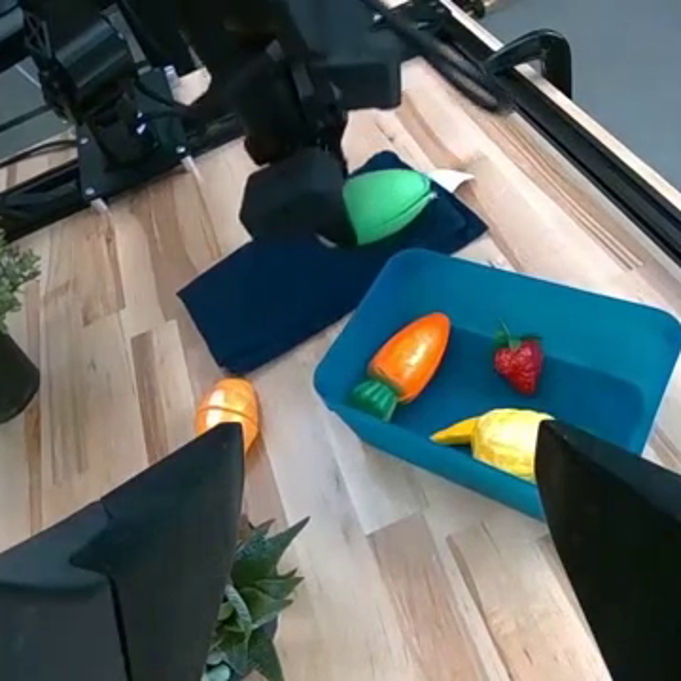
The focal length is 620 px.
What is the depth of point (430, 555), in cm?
36.2
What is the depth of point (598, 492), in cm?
8.3
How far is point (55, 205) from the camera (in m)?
0.666
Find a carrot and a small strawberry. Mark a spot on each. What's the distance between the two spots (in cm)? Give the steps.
Carrot: pixel (405, 362), depth ≈ 40.3 cm
Small strawberry: pixel (519, 350), depth ≈ 39.0 cm
Gap across the image ≈ 7.1 cm
Depth gap = 40.3 − 39.0 = 1.3 cm
Distance = √(gap across the image² + depth gap²) = √(7.1² + 1.3²) = 7.2 cm
